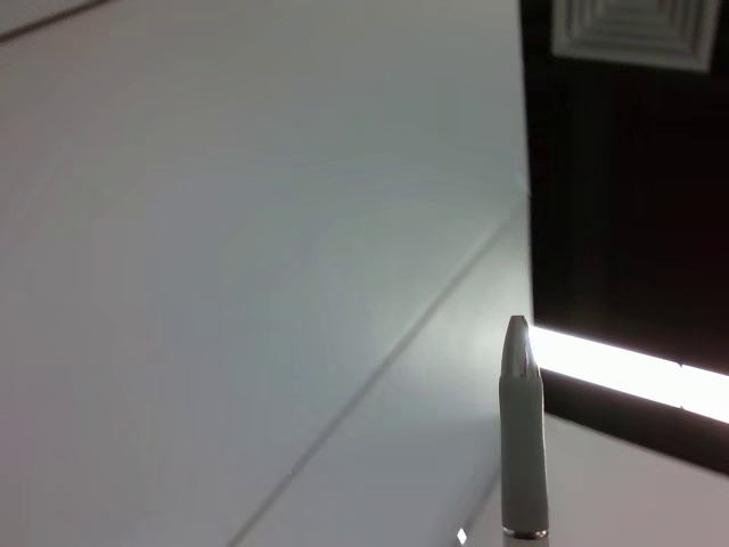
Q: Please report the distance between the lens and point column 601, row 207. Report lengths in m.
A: 3.148 m
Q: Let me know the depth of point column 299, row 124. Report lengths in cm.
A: 53.2 cm
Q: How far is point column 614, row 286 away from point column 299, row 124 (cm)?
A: 306.5 cm
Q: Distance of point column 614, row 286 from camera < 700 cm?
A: yes
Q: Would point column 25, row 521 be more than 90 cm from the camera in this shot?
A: no
